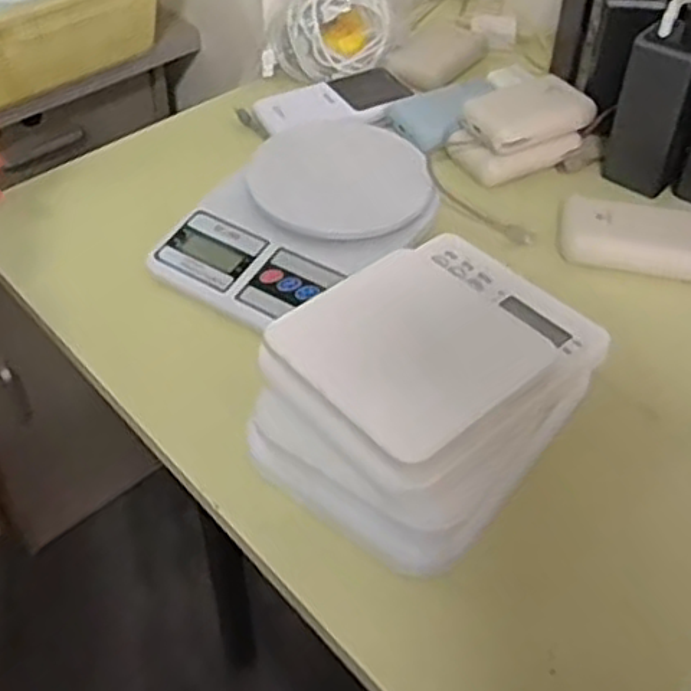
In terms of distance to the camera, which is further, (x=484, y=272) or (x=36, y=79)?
(x=36, y=79)

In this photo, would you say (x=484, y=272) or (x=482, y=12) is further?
(x=482, y=12)

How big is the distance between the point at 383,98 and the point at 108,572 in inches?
31.96

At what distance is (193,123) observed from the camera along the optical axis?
740 millimetres

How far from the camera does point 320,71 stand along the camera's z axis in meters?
0.80

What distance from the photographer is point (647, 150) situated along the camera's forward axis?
0.69 m

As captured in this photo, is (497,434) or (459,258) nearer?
(497,434)

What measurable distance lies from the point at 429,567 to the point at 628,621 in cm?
10.4

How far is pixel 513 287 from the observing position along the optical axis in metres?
0.56

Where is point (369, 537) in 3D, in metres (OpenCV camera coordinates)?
(0.012, 0.099, 0.478)

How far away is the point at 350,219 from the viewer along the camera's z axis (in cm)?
63.6

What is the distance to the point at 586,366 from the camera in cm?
51.9

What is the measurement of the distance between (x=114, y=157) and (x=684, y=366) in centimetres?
45.9

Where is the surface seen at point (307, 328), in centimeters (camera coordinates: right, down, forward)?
(-2.2, -1.1, 48.9)

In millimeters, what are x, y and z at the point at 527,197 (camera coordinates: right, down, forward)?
(144, -119, 689)

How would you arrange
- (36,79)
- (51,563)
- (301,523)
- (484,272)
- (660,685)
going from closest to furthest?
(660,685) < (301,523) < (484,272) < (36,79) < (51,563)

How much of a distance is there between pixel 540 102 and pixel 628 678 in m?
0.42

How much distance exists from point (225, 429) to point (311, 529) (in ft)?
0.29

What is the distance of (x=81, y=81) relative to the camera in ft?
2.78

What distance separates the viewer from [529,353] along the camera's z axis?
0.50 metres

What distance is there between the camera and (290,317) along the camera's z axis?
498mm

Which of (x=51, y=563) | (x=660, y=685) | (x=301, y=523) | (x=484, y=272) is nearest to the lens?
(x=660, y=685)

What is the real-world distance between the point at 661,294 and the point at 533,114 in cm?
17.5
